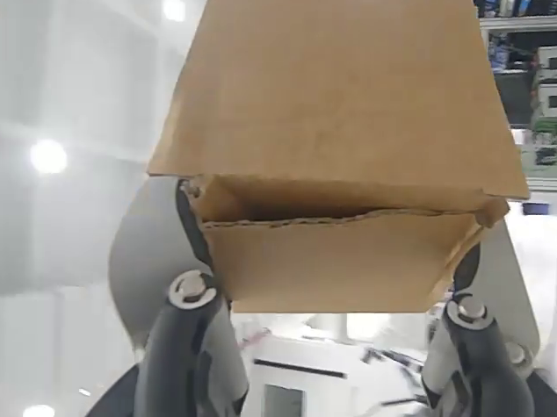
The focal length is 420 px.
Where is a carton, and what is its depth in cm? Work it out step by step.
Pixel: (332, 149)
Opposite edges: (160, 139), (521, 160)
Span in pixels = sqrt((521 - 160)**2 + (160 - 139)**2) = 362 px
Physical span ~ 7.9 cm
Depth = focal length * physical span / span in pixels = 420 * 7.9 / 362 = 9.2 cm
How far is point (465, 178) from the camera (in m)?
0.088
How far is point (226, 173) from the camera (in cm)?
8.2
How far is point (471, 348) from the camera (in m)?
0.083
